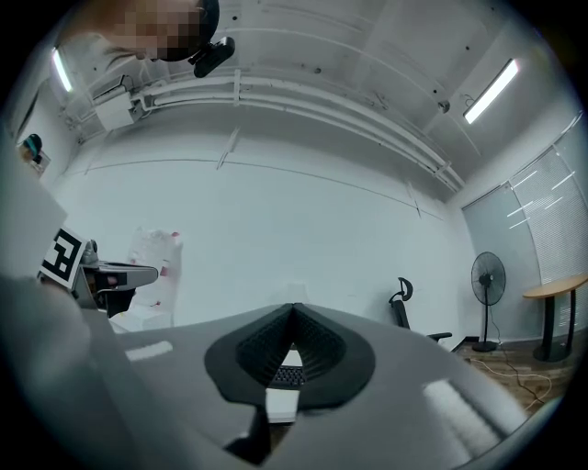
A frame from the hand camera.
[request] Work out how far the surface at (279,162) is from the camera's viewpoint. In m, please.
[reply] Around 1.330m.
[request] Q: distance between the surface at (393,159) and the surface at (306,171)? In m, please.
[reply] Around 2.007m.
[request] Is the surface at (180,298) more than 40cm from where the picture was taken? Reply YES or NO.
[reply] YES.
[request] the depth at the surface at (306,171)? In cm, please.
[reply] Around 136.0cm.
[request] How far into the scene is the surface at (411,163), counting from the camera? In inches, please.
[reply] Around 85.0in.
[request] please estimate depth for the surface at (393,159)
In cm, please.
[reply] Around 208.8cm.
